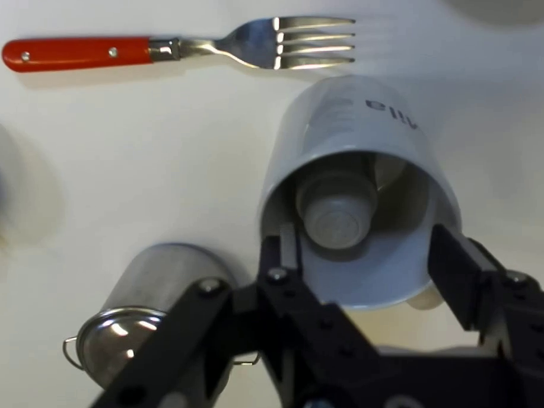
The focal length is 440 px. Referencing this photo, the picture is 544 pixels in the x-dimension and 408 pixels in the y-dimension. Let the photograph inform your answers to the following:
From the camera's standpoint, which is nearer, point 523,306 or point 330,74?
point 523,306

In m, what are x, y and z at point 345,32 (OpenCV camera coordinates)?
(0.039, -0.090, 0.227)

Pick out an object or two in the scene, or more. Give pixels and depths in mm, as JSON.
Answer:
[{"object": "red-handled fork", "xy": [83, 53], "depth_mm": 238}, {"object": "salt cellar", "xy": [337, 220], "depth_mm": 198}]

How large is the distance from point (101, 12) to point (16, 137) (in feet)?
0.341

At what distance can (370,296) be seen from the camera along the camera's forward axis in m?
0.196

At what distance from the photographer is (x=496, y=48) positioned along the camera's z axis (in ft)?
0.730

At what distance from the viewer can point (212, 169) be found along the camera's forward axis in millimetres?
279

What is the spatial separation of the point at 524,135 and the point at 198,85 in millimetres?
189

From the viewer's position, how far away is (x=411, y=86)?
238 mm

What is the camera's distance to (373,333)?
1.098ft

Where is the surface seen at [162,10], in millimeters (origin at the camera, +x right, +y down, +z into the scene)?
(-58, -102, 233)

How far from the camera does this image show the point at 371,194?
0.669 feet

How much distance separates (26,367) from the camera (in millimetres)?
406

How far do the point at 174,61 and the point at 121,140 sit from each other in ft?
0.208

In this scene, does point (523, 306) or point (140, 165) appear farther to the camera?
point (140, 165)

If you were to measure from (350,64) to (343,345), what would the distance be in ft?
0.598

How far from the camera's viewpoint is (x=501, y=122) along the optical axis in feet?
0.794

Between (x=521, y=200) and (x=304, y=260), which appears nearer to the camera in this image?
(x=304, y=260)
